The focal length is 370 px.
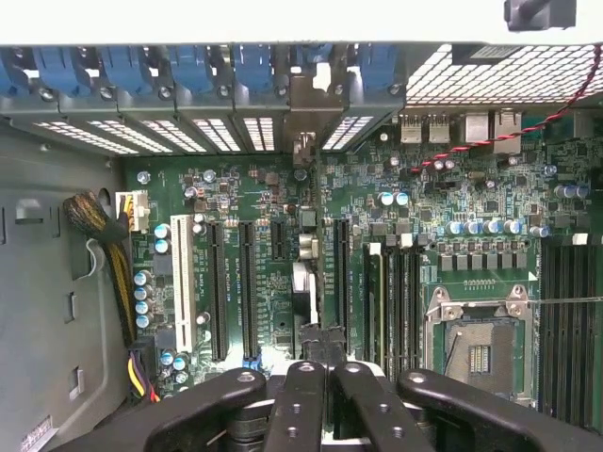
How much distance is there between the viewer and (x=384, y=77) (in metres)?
0.123

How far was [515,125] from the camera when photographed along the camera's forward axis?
21.8 cm

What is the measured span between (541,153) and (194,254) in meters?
0.242

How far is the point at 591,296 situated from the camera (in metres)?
0.256

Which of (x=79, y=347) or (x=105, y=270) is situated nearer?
(x=79, y=347)

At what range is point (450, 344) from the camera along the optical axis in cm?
25.1

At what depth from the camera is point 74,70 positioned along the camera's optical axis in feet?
0.376

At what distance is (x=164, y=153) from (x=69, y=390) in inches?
5.36

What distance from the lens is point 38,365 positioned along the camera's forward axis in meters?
0.156

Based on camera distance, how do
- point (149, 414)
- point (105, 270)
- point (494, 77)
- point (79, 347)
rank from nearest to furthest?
point (149, 414), point (494, 77), point (79, 347), point (105, 270)

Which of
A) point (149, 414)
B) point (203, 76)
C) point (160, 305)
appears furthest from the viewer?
point (160, 305)

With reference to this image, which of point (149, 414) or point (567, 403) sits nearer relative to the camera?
point (149, 414)

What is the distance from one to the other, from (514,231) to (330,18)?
0.690 ft

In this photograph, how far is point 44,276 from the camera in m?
0.162

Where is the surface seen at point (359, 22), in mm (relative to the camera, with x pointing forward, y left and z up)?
(91, -15, 52)

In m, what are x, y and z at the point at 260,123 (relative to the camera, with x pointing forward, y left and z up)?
(0.155, 0.017, 0.045)

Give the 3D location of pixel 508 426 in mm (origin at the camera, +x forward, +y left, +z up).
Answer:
(83, -47, -44)

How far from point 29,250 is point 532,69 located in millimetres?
224

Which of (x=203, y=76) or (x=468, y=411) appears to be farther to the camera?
(x=203, y=76)

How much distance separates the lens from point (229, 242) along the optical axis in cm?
24.1

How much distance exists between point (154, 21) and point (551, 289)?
28.2 centimetres

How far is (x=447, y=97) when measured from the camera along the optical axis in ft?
0.641

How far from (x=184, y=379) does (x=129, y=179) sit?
134 mm
